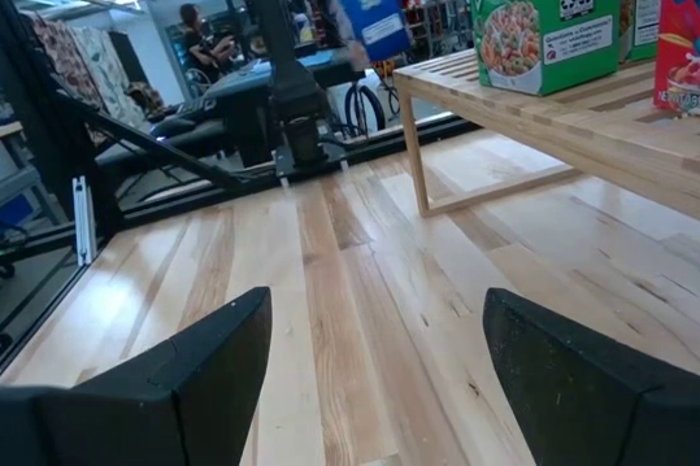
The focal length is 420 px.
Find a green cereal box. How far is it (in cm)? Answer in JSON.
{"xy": [546, 43], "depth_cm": 20.3}
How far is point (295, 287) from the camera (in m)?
0.445
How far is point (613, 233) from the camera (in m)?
0.392
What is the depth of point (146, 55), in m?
3.919
